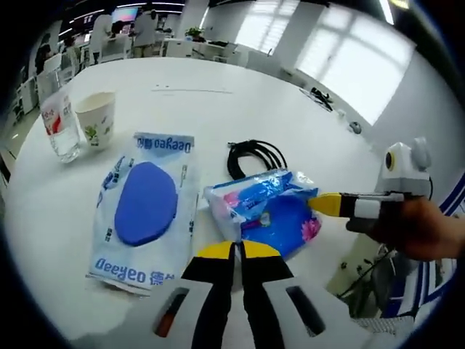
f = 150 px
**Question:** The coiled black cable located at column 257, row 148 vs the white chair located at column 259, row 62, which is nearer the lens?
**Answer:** The coiled black cable is closer to the camera.

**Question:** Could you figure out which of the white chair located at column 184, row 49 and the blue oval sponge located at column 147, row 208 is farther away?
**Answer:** The white chair is further.

